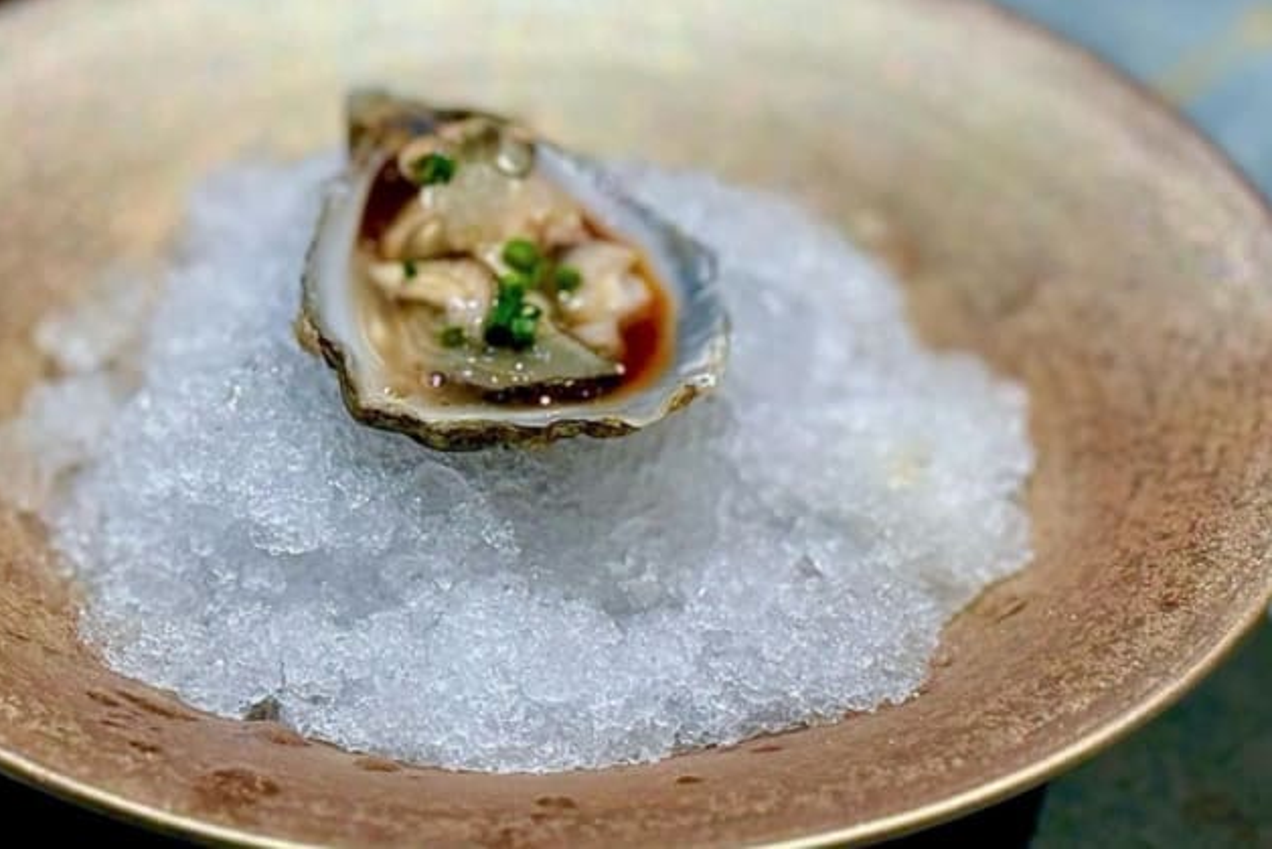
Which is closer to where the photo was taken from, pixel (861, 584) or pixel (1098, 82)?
Pixel (861, 584).
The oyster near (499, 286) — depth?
46.2 centimetres.
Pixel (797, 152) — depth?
54.0 centimetres.
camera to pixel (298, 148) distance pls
54.2 centimetres.
